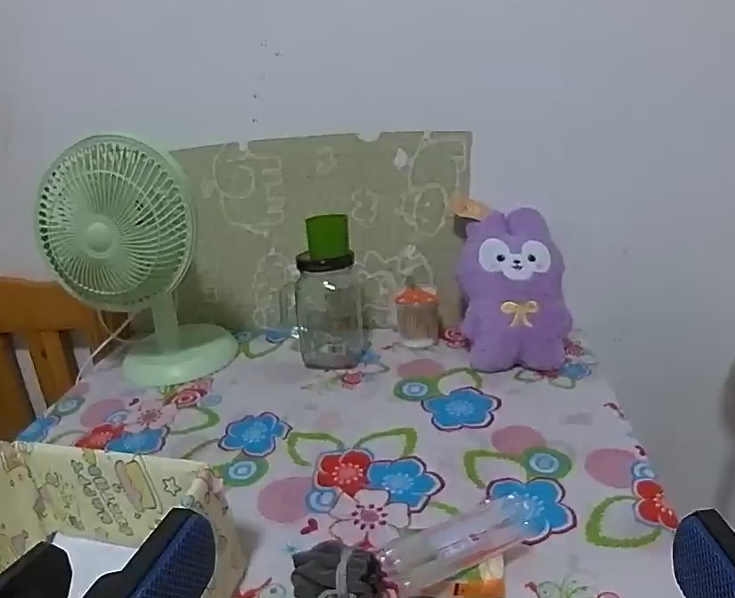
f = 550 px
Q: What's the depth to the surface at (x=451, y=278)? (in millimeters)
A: About 779 millimeters.
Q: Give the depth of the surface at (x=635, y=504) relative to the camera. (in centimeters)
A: Depth: 39.2 centimeters.
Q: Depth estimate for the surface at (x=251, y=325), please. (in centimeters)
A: Its depth is about 84.1 centimeters.
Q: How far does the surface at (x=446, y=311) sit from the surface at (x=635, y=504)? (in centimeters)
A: approx 44.3 centimeters
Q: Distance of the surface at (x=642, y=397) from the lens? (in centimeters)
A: About 79.2 centimeters from the camera.
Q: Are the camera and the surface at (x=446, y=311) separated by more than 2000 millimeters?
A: Nope
